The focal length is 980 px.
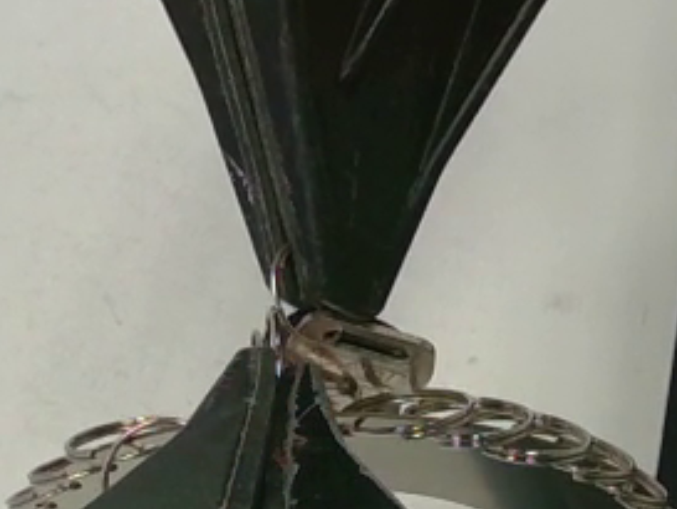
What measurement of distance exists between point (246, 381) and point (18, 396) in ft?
1.413

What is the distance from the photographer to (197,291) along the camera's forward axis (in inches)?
21.54

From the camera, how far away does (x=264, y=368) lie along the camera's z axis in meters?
0.136

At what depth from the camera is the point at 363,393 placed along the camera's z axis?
163 mm

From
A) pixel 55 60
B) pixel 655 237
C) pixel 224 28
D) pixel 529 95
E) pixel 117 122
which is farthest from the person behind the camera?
pixel 55 60

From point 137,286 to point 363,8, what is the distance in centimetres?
43.0

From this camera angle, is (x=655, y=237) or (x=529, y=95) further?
(x=529, y=95)

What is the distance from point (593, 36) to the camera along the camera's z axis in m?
0.620

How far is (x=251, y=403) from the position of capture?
0.392 feet

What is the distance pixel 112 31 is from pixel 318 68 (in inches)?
23.57

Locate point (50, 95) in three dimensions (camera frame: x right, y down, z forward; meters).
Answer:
(-0.199, -0.110, 0.671)

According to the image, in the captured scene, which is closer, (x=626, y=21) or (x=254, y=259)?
(x=254, y=259)

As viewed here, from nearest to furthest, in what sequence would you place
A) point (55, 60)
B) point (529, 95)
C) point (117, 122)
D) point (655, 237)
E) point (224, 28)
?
point (224, 28)
point (655, 237)
point (529, 95)
point (117, 122)
point (55, 60)

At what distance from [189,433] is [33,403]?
440 mm

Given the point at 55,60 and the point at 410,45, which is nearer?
the point at 410,45

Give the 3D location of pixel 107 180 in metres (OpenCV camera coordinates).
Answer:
(-0.146, -0.047, 0.612)

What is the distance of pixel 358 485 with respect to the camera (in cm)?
9.5

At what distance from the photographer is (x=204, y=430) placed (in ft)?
0.360

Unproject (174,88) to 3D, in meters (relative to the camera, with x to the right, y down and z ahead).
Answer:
(-0.110, -0.111, 0.653)

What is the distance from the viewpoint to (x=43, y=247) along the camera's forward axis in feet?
1.923

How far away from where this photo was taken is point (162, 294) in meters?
0.550

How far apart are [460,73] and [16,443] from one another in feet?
1.355

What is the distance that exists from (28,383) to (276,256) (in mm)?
408
